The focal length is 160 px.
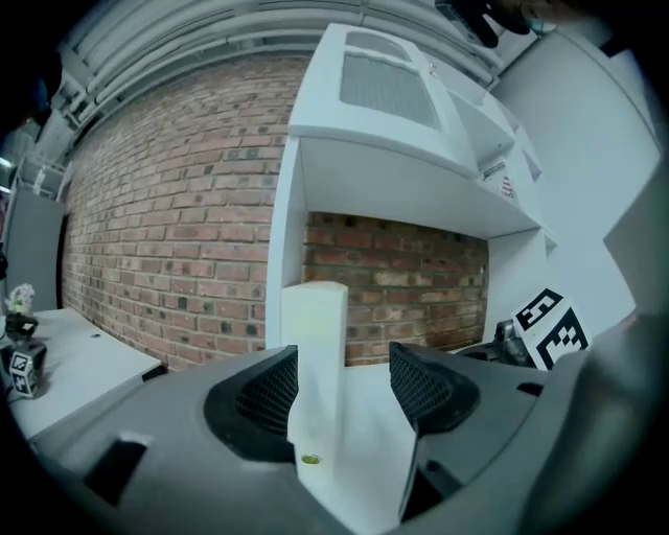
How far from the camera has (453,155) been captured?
0.571 feet

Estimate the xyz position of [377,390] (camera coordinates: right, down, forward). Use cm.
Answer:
(10.9, 35.0, 37.6)

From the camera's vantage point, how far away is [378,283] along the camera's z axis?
0.484 m

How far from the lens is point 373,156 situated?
19.0cm

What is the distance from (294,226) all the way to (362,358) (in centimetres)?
45.8

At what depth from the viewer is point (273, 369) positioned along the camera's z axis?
0.218ft

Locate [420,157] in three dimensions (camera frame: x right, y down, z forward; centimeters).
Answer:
(11.3, -15.3, 17.9)

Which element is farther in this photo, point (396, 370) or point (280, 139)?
point (280, 139)

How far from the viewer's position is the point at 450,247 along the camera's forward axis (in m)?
0.538

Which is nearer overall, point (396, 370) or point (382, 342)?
point (396, 370)

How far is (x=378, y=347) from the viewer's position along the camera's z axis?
477 millimetres

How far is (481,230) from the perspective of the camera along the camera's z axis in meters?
0.411

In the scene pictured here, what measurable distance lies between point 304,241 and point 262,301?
0.701ft

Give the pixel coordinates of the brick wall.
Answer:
(166, 231)

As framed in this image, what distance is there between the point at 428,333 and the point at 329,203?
1.796ft

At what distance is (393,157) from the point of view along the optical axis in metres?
0.188

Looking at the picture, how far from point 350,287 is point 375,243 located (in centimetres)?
15.9

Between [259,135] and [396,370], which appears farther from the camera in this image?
[259,135]
